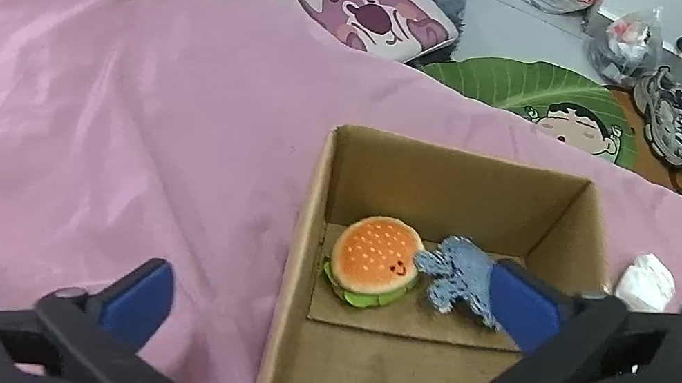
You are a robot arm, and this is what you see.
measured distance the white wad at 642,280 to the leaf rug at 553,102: 83.2 cm
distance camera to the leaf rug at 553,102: 107.0 cm
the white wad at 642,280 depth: 30.6 cm
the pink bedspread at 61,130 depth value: 34.4 cm
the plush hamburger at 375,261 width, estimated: 6.0 cm
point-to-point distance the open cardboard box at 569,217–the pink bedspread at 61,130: 35.0 cm
